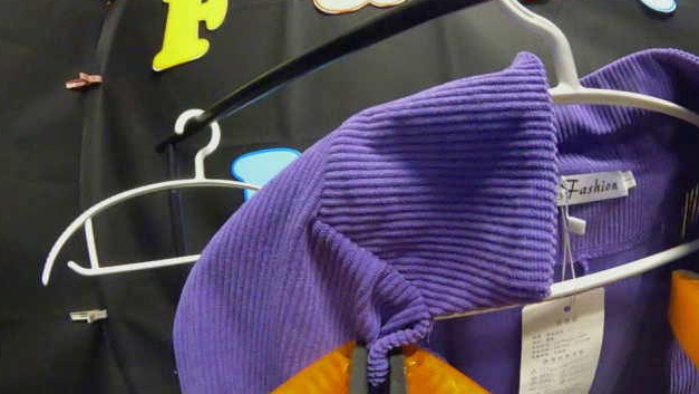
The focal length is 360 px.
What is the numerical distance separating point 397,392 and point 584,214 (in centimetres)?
14.5

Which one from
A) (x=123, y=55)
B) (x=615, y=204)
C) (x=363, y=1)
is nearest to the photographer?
(x=615, y=204)

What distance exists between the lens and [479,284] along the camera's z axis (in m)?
0.118

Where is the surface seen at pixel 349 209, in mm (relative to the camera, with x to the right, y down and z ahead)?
(0, 5, 128)

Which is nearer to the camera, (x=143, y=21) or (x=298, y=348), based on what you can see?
(x=298, y=348)

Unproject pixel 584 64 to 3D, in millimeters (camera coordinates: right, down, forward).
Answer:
(492, -311, 579)

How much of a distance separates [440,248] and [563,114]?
104 millimetres

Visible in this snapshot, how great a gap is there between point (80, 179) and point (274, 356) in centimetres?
96.7

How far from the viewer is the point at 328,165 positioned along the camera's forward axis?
131mm

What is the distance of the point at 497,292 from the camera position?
0.114 m

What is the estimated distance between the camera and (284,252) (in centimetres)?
13.4

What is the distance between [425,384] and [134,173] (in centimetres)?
90.7

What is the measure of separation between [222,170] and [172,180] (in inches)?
11.23

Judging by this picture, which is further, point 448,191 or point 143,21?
point 143,21

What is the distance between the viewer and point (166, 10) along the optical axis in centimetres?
78.8

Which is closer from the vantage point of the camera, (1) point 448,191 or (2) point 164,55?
(1) point 448,191

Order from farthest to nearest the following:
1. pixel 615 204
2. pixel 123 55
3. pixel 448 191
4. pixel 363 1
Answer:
pixel 123 55 > pixel 363 1 > pixel 615 204 > pixel 448 191

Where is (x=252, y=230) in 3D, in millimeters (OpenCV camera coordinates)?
(-39, 15, 139)

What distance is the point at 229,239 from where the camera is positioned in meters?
0.142

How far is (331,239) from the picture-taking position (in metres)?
0.130

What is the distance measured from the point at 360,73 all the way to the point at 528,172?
2.107 feet

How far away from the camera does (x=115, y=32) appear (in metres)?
0.824

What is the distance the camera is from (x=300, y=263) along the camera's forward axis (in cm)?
13.3
